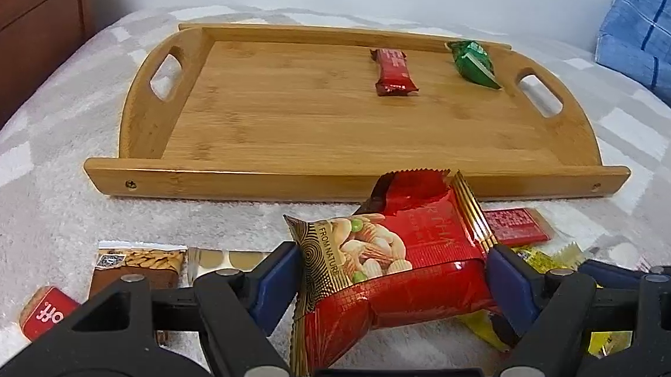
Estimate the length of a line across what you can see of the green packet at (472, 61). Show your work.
Real span ≈ 5.0 cm
Edge pixels: (464, 39), (482, 86)
Span in pixels = √((482 - 464)² + (86 - 39)²) = 50 px
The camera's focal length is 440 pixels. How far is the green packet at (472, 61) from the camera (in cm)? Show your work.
Distance from the camera = focal length · real span / span in pixels = 440 · 5.0 / 50 = 44.0 cm
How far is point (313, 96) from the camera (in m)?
0.360
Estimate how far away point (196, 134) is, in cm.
28.9
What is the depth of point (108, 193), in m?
0.230
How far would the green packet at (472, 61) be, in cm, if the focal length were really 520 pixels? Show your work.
Distance from the camera = focal length · real span / span in pixels = 520 · 5.0 / 50 = 52.0 cm
